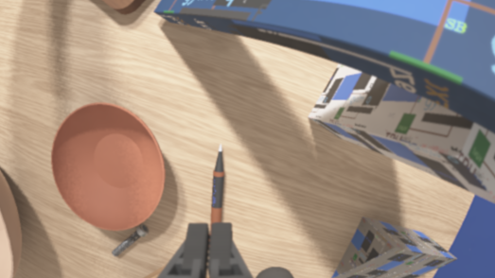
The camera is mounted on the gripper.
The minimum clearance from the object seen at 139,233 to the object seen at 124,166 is 2.1 centimetres.
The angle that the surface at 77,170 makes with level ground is 42 deg.
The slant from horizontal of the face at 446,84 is 90 deg.
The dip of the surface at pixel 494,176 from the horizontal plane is 0 deg.
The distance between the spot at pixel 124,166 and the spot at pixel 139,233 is 6.5 centimetres.
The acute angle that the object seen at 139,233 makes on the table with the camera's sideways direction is 40 deg.
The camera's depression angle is 82 deg.
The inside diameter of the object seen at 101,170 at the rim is 10.7 centimetres.
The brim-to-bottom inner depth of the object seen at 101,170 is 3.2 centimetres.
